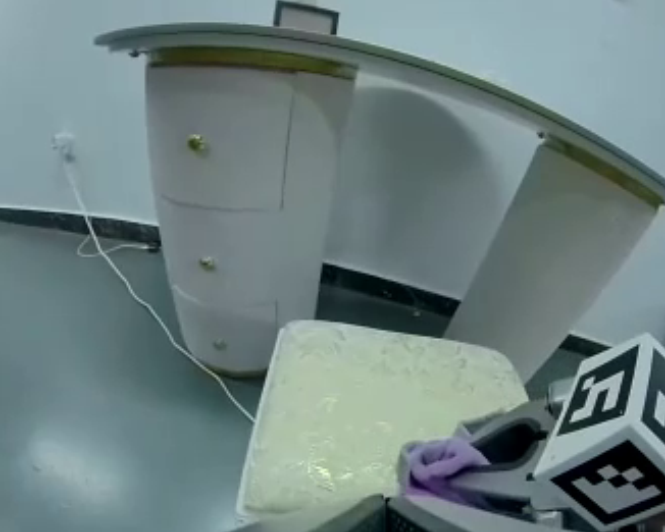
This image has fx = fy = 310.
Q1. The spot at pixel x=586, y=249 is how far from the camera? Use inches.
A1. 18.7 inches

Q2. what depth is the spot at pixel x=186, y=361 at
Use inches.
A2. 32.2 inches

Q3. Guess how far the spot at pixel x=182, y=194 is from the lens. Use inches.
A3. 21.0 inches

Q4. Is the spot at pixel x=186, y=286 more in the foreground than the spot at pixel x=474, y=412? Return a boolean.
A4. False

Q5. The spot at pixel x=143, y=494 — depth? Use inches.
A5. 20.0 inches

